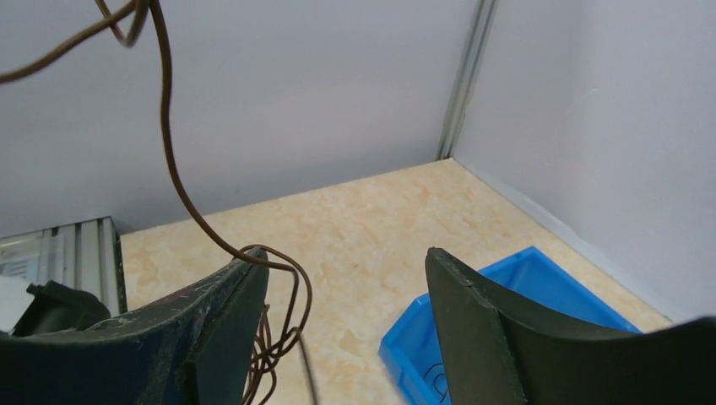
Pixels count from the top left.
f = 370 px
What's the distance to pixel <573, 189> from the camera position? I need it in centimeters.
~68 cm

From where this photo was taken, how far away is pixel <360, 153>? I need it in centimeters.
~80 cm

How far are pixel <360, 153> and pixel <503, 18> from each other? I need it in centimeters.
~39 cm

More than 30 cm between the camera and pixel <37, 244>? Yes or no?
yes

